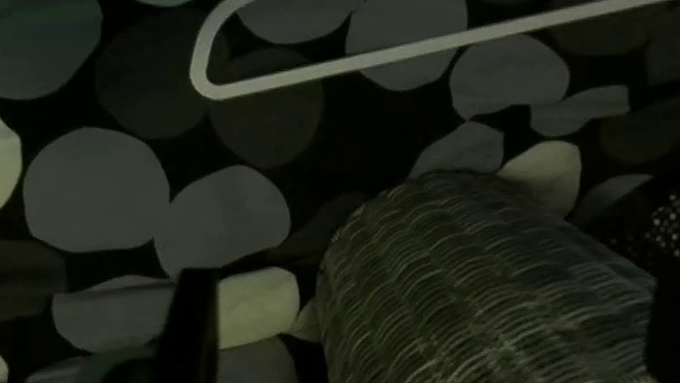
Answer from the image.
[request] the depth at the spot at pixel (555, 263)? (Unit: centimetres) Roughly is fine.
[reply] 47 centimetres
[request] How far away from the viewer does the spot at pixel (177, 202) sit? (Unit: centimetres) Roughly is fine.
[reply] 54 centimetres
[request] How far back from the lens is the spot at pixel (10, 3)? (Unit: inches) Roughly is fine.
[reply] 18 inches
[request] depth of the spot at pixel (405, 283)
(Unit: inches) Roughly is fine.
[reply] 20 inches
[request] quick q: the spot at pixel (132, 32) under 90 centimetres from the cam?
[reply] yes
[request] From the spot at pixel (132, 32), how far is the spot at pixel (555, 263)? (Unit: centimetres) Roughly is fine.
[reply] 28 centimetres
